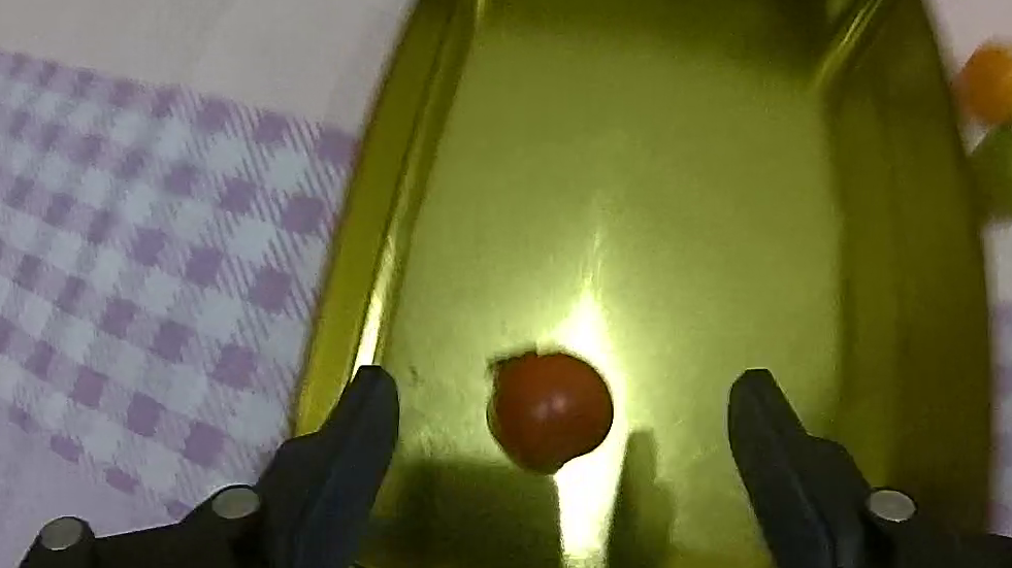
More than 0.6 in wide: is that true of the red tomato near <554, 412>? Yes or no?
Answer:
Yes.
